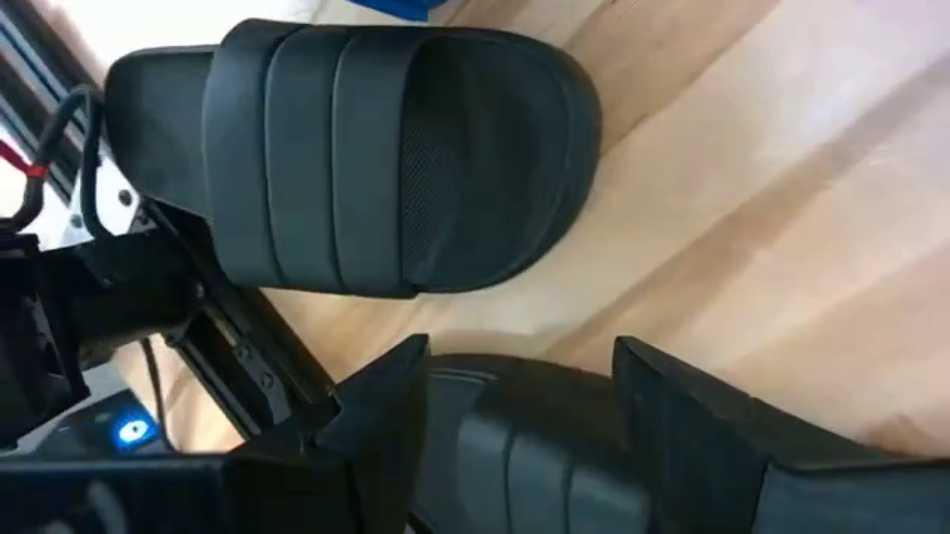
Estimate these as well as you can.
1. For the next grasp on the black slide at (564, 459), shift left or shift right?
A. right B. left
A
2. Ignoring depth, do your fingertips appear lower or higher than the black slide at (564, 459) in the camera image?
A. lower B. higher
B
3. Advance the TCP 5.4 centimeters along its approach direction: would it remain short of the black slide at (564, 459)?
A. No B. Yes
A
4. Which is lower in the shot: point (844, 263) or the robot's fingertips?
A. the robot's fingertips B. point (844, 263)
A
